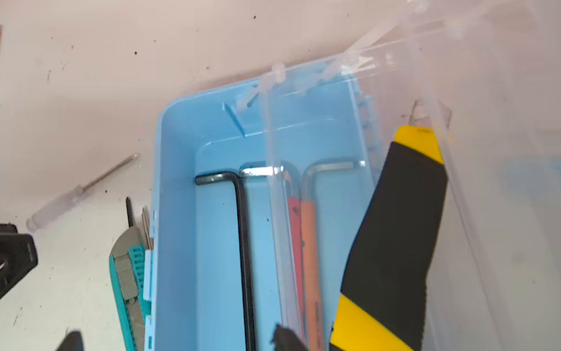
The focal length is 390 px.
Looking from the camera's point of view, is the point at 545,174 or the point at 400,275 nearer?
the point at 400,275

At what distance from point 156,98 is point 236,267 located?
19.6cm

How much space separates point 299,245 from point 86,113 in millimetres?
293

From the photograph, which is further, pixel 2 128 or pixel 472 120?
pixel 2 128

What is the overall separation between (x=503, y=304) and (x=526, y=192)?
7.2 centimetres

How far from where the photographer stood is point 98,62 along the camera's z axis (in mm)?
452

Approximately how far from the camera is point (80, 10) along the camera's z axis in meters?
0.498

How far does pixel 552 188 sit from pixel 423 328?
15.5 centimetres

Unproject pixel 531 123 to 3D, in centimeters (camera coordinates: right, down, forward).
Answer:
(16.8, -3.8, 32.9)

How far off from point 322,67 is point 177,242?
165mm

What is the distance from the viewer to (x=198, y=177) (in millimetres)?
356

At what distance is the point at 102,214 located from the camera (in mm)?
375

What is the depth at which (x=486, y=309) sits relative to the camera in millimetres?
297

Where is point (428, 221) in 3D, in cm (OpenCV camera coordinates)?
(7.2, 2.0, 23.3)

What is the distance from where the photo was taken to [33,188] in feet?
1.335

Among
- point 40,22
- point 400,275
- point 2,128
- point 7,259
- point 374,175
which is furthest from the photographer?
point 40,22

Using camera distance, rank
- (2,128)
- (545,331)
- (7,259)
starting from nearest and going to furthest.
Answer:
(7,259), (545,331), (2,128)

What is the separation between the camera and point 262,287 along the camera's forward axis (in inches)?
12.74

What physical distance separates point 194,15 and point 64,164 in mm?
228

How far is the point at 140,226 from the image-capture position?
0.360 metres

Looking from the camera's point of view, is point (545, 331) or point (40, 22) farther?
point (40, 22)

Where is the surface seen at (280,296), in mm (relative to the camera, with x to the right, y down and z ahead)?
(-5, 82, 307)

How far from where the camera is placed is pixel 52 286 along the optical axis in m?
0.359
